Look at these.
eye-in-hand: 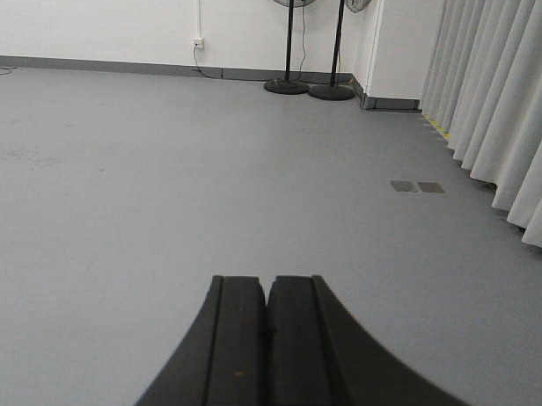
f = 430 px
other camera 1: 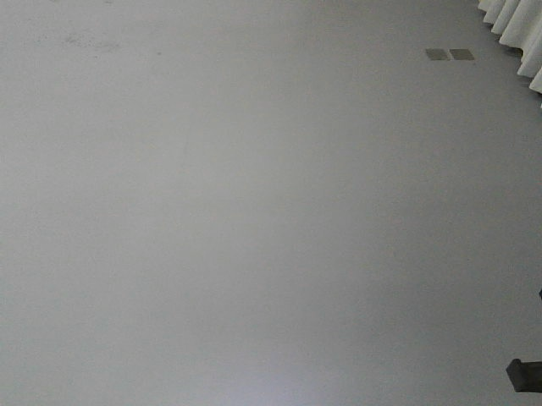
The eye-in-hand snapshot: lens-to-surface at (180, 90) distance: 3.57 m
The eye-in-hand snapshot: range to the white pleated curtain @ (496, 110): 2.01 m
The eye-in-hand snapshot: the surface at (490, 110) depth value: 2.10 m
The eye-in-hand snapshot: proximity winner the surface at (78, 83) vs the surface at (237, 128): the surface at (237, 128)
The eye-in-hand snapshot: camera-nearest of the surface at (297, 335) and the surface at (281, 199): the surface at (297, 335)
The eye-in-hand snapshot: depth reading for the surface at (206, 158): 2.40 m
